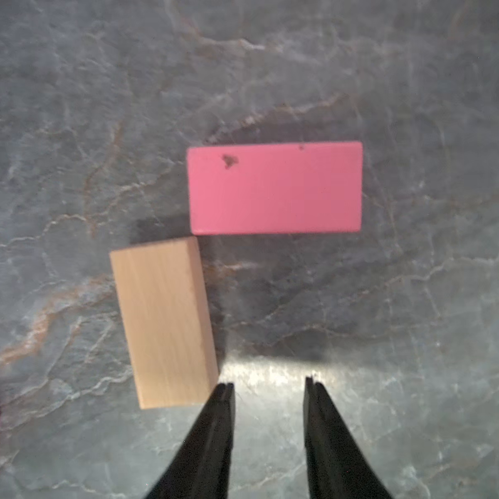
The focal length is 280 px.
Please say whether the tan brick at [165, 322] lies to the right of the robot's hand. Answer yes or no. no
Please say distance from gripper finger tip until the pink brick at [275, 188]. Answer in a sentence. I'd put it at 6.9 centimetres.
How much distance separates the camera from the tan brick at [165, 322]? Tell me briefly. 10.5 centimetres or so.
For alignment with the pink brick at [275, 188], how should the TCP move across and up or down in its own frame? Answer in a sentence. You'd move 0.3 centimetres to the right and 6.1 centimetres up.
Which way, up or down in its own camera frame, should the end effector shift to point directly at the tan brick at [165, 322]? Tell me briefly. Up from the camera's view.
